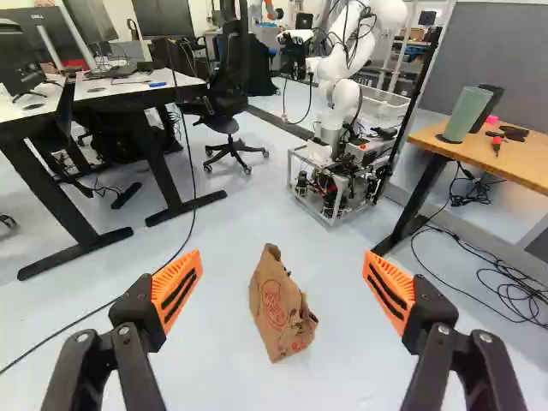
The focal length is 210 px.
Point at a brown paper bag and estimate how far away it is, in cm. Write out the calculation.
Position in the image: (286, 323)
Edges: (259, 260), (298, 351)
Span in pixels = sqrt((298 - 259)**2 + (351 - 260)**2) = 99 px
Real span ~ 38.7 cm
Distance = focal length * real span / span in pixels = 210 * 38.7 / 99 = 82.1 cm
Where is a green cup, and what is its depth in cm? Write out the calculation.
Position in the image: (473, 100)
Edges: (454, 109), (475, 121)
Span in pixels = sqrt((475 - 454)**2 + (121 - 109)**2) = 24 px
Real span ~ 8.0 cm
Distance = focal length * real span / span in pixels = 210 * 8.0 / 24 = 70.0 cm
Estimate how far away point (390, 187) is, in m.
1.57
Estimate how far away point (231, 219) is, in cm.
145.7
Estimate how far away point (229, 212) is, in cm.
151.3
